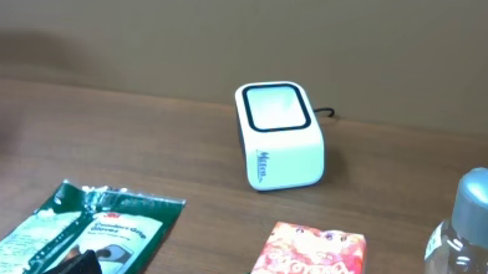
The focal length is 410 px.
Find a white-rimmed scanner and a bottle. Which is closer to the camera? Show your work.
White-rimmed scanner: pixel (279, 127), depth ≈ 45.6 cm
Bottle: pixel (476, 238), depth ≈ 17.7 cm
Compare the depths: 17.7 < 45.6
Answer: bottle
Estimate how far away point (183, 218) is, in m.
0.407
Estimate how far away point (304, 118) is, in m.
0.470
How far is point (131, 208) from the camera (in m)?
0.408
